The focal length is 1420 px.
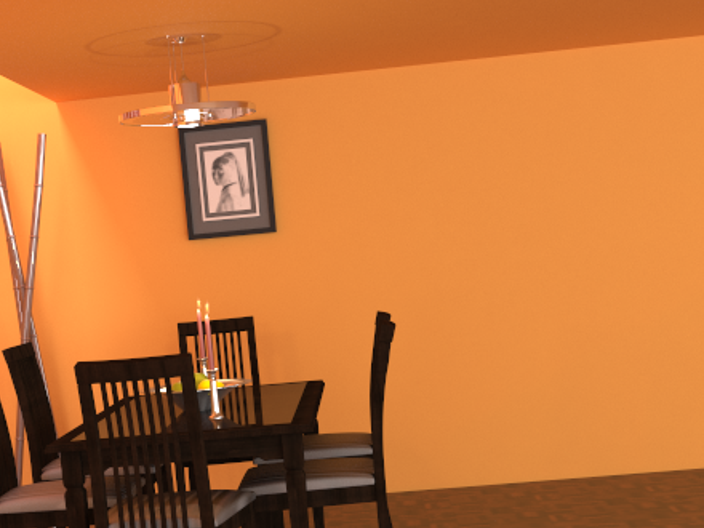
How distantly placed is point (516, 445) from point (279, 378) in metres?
1.01

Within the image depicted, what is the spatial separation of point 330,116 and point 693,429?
194 cm

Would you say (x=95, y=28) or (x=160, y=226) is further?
(x=160, y=226)

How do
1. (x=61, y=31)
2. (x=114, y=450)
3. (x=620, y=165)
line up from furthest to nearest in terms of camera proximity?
(x=620, y=165) > (x=61, y=31) > (x=114, y=450)

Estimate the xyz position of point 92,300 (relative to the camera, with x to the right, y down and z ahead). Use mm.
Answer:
(-1073, 146, 5814)

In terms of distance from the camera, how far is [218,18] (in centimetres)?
423

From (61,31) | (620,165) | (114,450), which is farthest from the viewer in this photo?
(620,165)

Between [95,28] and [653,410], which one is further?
[653,410]

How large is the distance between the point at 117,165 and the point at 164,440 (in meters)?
2.68

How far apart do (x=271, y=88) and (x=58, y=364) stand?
4.68 ft

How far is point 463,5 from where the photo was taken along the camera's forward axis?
447 centimetres

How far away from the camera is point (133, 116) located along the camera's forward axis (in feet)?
14.3

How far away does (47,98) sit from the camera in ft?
19.1

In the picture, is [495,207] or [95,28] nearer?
[95,28]

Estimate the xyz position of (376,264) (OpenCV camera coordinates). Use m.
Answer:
(0.10, 0.01, 5.81)

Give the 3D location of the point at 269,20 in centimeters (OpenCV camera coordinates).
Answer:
(-25, -73, 436)

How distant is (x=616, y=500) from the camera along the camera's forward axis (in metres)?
5.27

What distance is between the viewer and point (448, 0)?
14.3ft

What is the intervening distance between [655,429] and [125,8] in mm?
2972

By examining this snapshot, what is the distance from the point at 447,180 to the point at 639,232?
79 centimetres

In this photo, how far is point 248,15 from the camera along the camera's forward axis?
13.9ft

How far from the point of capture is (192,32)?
175 inches

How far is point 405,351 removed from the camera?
5813 mm
